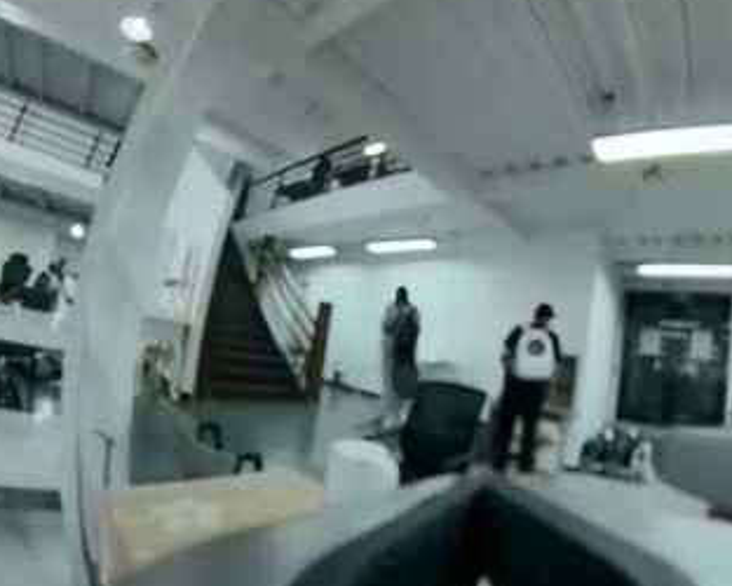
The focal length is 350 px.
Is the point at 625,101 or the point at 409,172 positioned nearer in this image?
the point at 625,101

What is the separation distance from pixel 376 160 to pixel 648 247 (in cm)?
385.4

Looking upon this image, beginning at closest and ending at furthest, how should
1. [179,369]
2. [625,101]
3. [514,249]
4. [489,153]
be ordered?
[625,101] < [489,153] < [179,369] < [514,249]

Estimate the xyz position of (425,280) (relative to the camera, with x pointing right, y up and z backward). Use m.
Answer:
(0.836, 0.187, -4.990)

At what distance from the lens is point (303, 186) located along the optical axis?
6122 mm

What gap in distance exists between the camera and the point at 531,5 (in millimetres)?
1353

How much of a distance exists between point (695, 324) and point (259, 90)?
9418 mm

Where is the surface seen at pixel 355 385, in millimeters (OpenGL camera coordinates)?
(-192, -1422, -5470)

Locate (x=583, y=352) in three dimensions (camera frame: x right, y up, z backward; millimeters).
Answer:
(2241, -642, -3189)

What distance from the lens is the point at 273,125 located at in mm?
7523

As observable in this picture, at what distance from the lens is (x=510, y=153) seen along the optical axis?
2.706 m

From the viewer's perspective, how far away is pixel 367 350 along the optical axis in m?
5.473

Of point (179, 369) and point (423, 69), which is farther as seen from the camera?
point (179, 369)

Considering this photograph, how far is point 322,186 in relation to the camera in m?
5.702

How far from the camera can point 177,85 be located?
60.52 inches

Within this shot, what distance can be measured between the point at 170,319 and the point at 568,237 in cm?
437.0

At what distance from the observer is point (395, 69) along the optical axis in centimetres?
214.8

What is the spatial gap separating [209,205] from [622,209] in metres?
4.462

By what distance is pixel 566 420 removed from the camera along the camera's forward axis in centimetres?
301.4

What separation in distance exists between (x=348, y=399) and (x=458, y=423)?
3.133 m

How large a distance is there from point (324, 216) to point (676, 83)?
427.5 cm

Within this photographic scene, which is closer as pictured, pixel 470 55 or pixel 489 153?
pixel 470 55

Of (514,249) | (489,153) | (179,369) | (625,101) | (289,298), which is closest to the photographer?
(625,101)
